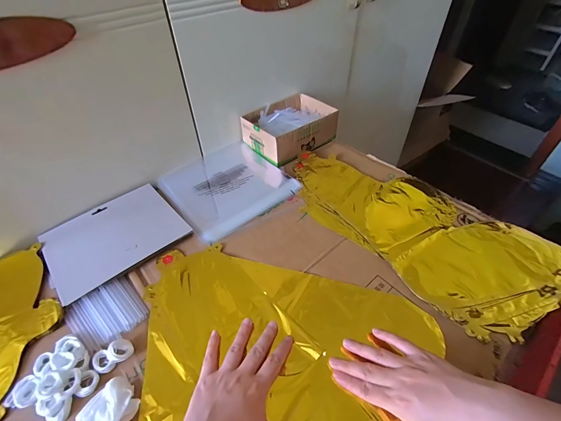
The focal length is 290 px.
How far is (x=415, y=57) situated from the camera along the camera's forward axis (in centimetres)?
116.0

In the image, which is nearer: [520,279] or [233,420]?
[233,420]

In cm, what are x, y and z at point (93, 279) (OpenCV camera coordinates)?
(-26.9, 9.9, 41.9)

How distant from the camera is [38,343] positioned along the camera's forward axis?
1.190ft

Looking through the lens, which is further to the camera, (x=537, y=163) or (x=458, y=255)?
(x=537, y=163)

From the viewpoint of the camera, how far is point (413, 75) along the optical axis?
1.204 metres

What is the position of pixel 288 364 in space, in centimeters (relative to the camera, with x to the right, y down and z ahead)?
(1.0, 18.2, 34.5)

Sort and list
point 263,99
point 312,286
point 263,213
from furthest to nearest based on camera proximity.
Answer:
point 263,99 → point 263,213 → point 312,286

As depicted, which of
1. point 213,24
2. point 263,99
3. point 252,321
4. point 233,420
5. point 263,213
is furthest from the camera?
point 263,99

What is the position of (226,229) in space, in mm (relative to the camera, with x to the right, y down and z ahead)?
(-92, 33, 494)

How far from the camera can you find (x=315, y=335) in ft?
1.209

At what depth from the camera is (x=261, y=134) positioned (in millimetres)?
595

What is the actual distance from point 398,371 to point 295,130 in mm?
445

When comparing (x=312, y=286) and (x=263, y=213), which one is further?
(x=263, y=213)

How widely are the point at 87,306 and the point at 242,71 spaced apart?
61.4 centimetres

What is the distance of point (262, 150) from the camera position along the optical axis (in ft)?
2.057

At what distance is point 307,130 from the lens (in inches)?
23.92

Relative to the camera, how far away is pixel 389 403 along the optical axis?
29.8 cm

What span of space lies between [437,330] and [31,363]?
1.629ft

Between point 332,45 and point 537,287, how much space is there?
0.652m

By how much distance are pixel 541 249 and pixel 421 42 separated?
3.205 feet

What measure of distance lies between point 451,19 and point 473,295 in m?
2.558

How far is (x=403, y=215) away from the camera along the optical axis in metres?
0.500
